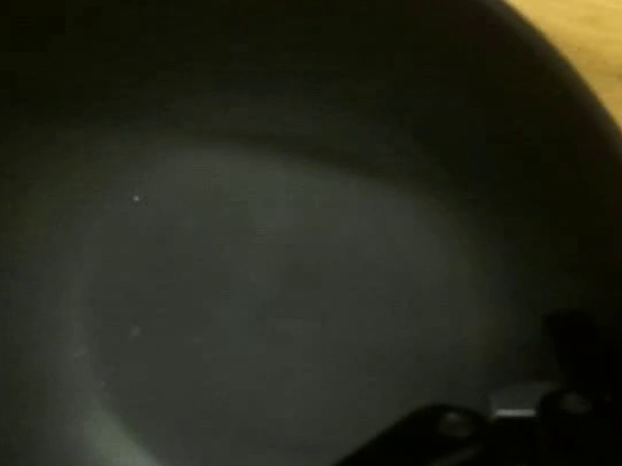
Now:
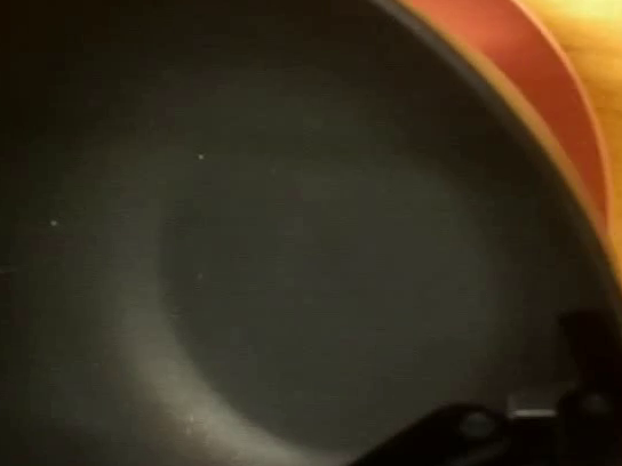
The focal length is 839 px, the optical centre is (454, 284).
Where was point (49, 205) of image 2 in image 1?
moved
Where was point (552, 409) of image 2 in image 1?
on the gripper
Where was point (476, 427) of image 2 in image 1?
on the gripper
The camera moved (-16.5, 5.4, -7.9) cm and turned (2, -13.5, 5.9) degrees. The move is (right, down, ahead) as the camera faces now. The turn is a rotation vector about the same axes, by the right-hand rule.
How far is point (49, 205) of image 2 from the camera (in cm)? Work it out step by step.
Match in image 1: it moved, so can't triangulate
Depth by eye ≈ 18.9 cm
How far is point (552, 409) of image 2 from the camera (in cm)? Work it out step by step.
Match in image 1: it moves with the camera, so can't triangulate
Depth by eye ≈ 13.3 cm
